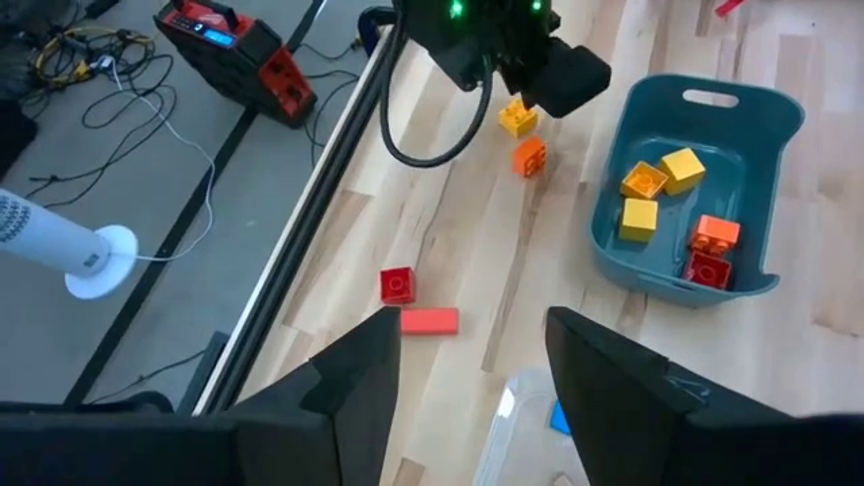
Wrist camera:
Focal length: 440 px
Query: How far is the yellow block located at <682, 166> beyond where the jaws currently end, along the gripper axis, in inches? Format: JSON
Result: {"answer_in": 12.9}
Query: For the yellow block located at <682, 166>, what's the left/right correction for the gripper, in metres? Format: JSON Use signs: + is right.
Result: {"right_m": 0.227}
